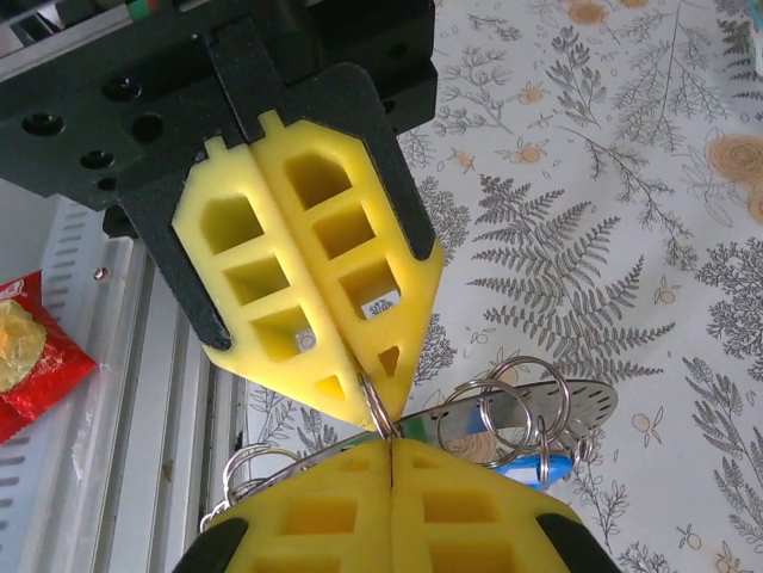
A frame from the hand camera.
- Ignoring left-right and up-down, how far ahead of the fingers along the tool axis is the red snack packet at (30, 352) (m)?
= 0.153
- Tell me the sideways offset of the red snack packet at (30, 352) relative to the end effector. I need it in m. Count right as positive.
= -0.201
